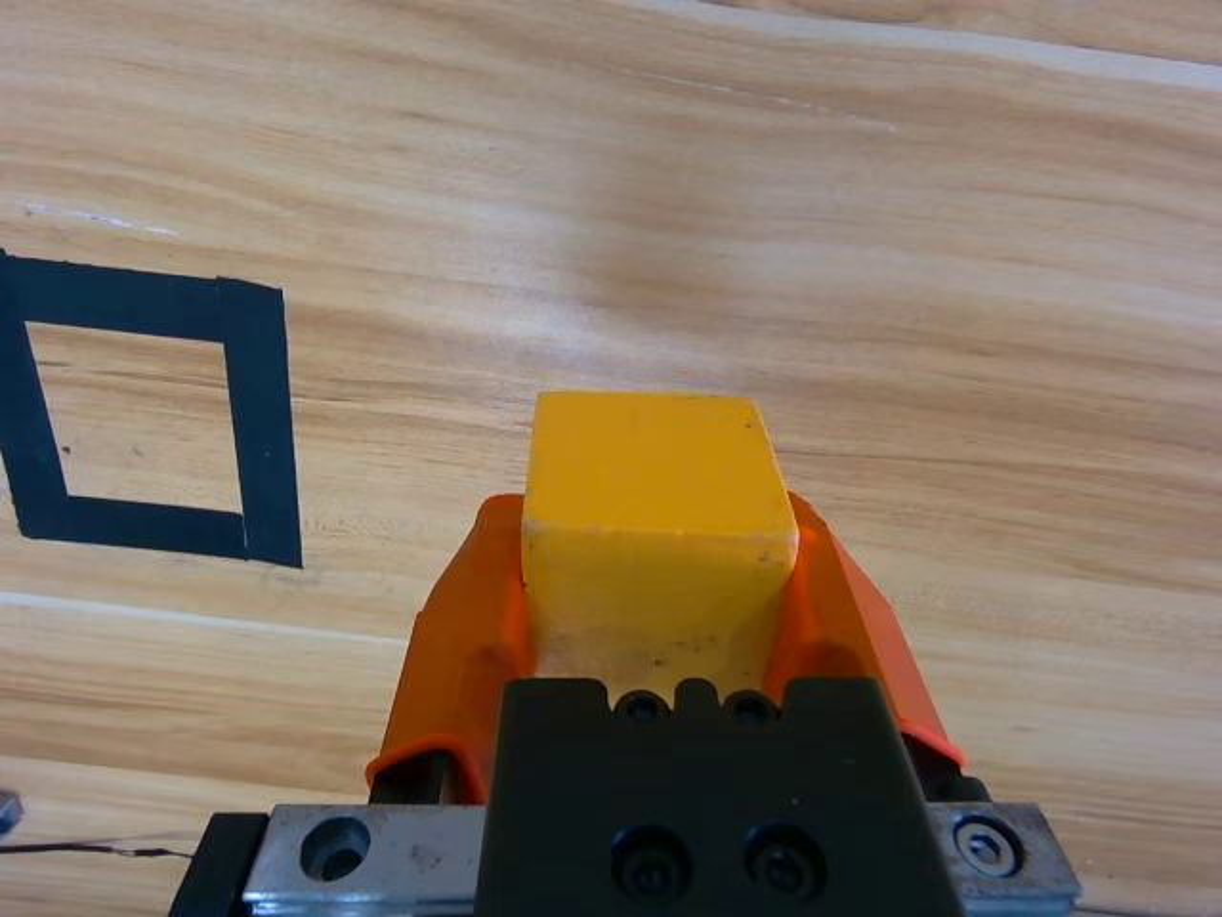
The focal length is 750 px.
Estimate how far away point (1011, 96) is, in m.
0.192
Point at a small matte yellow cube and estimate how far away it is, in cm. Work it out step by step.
Location: (659, 530)
Edge pixels: (524, 545), (797, 545)
Span in pixels = 797 - 524 = 273 px
True span ≈ 4.4 cm
Distance = focal length × true span / span in pixels = 750 × 4.4 / 273 = 12.1 cm
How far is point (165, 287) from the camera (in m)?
0.223
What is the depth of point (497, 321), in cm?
22.5
